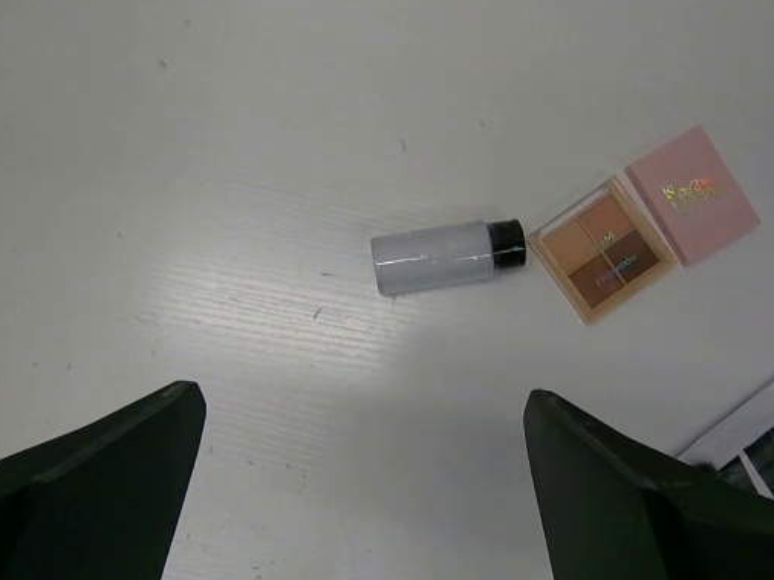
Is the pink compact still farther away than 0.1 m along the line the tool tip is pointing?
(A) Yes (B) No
(A)
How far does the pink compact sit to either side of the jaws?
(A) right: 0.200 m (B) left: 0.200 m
(A)
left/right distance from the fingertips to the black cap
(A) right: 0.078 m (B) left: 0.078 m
(A)
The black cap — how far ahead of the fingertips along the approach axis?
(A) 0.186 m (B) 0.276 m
(A)
